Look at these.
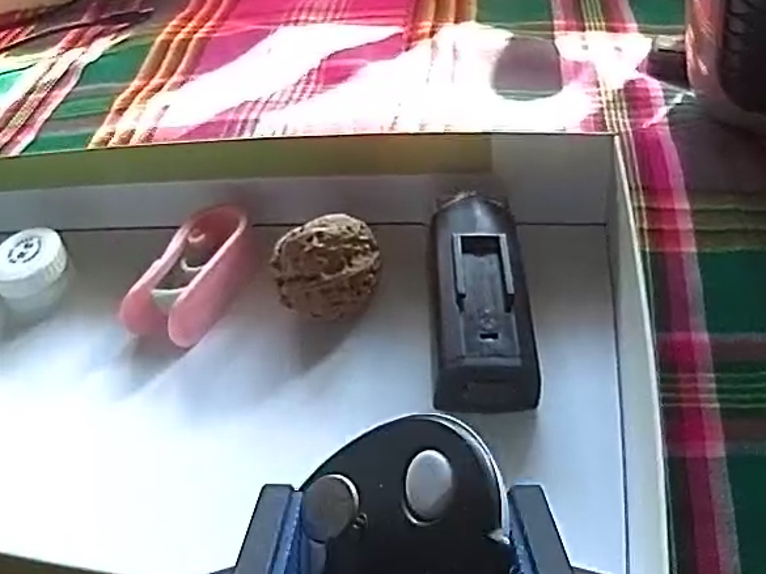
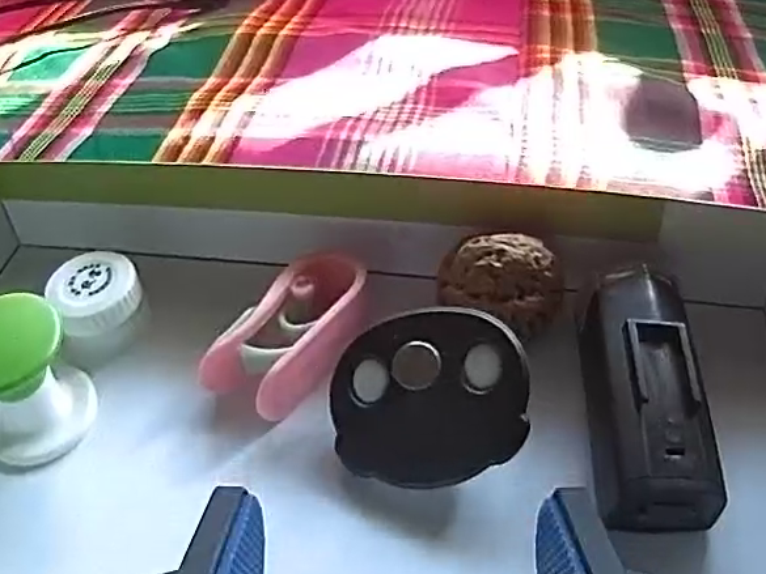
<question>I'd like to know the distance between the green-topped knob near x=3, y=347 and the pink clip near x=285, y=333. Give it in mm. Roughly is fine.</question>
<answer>71 mm</answer>
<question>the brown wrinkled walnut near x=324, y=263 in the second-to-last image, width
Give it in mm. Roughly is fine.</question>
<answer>31 mm</answer>
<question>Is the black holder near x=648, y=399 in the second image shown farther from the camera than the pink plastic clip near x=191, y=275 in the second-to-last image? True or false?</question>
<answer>false</answer>
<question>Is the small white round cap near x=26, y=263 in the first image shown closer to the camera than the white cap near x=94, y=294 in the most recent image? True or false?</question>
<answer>false</answer>
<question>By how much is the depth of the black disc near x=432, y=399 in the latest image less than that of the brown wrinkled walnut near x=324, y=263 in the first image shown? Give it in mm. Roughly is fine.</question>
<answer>39 mm</answer>
